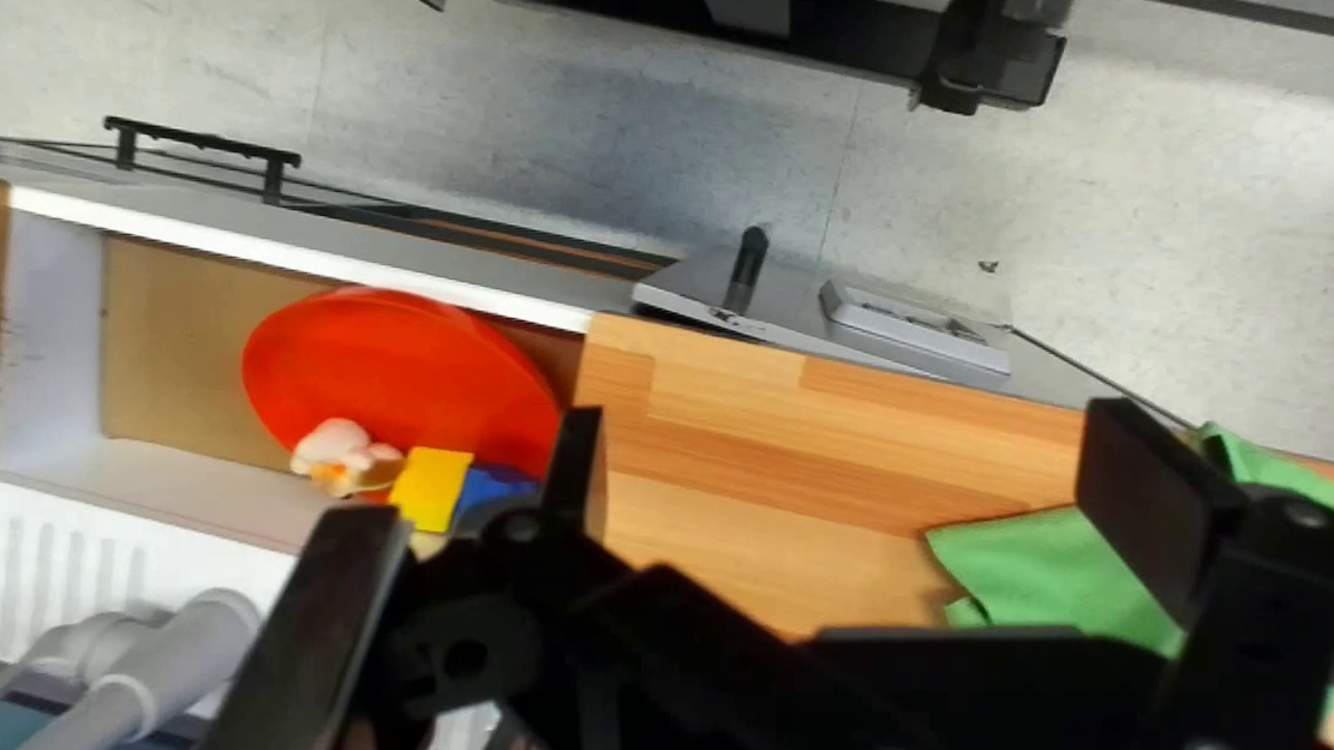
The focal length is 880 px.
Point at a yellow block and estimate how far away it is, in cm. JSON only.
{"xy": [429, 485], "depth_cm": 52.6}
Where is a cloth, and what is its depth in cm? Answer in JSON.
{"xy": [1038, 567], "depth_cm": 41.4}
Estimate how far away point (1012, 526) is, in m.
0.416
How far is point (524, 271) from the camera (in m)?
0.531
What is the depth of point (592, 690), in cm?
9.9
